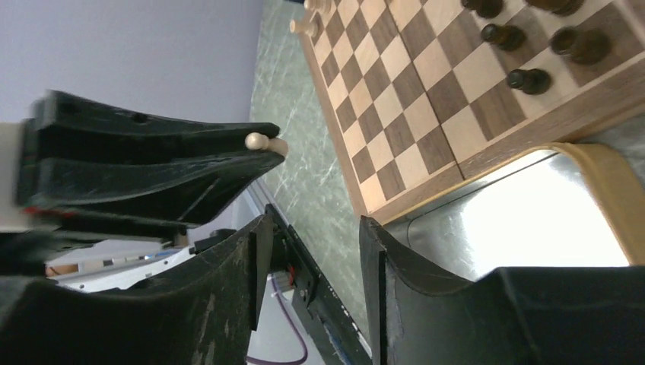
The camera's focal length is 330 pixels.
| distance, fingertips to the board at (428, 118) | 0.16 m |
